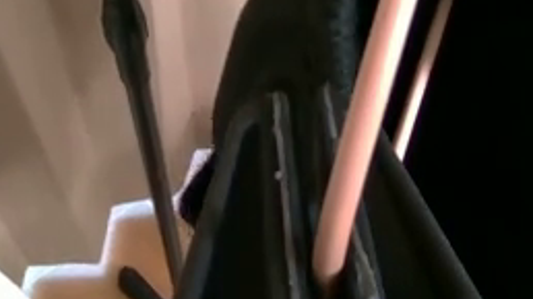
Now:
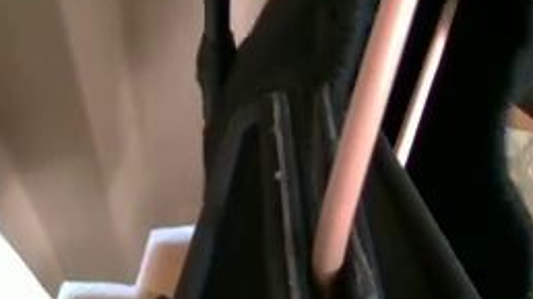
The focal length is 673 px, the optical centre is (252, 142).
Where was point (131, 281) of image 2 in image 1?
[96, 259]
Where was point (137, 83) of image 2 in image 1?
[68, 55]
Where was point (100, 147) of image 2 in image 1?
[40, 124]
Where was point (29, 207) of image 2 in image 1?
out of view
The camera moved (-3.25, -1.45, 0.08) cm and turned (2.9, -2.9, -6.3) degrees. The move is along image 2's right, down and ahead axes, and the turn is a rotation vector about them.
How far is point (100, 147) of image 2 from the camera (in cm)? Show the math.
In image 1: (40, 124)
Lens distortion: small
Corrected for the turn = (40, 124) rotated by (-2.9, 2.9, 6.3) degrees = (78, 137)
Disparity in x = 78 - 100 = -22 px
Pixels from centre = 78 - 252 = -174 px
Depth = (focal length * move right - pixels from centre * move ahead) / disparity = (673 * (-3.25) - (-174) * 0.08) / (-22) = (-2187.25 - (-13.92)) / (-22) = -2173.33 / (-22) = 98.8 cm
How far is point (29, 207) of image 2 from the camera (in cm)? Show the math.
In image 1: out of view, so can't triangulate
Depth: about 98.4 cm
